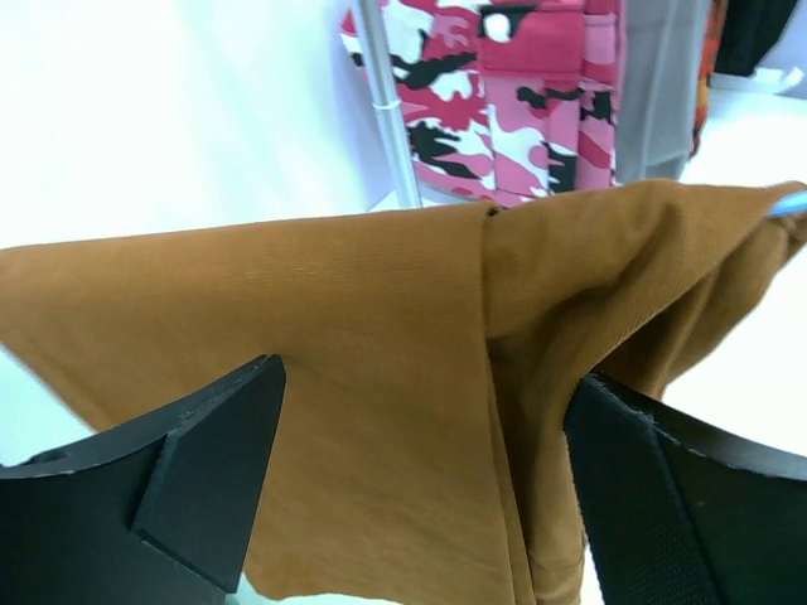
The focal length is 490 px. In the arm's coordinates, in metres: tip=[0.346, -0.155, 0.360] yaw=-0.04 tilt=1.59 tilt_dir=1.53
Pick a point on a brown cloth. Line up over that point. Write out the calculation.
Brown cloth: pixel (378, 366)
Where the gripper would land: (413, 366)
Offset right in the image ≈ -0.005 m
Offset up in the image ≈ -0.010 m
Image right, in the arm's axes = (cos(yaw), sin(yaw)) = (cos(-0.04), sin(-0.04)) = (0.999, -0.040)
Image up, in the arm's axes = (-sin(yaw), cos(yaw)) = (0.040, 0.999)
Move = offset right · image right + offset up · image up = -0.005 · (0.999, -0.040) + (-0.010) · (0.040, 0.999) = (-0.005, -0.010) m
Goal = tip + move = (0.346, -0.155) + (-0.005, -0.010) = (0.341, -0.165) m
Length of the move = √((-0.005)² + (-0.010)²) = 0.011 m
Lined up before moving (within 0.02 m)? 0.011 < 0.02, so yes
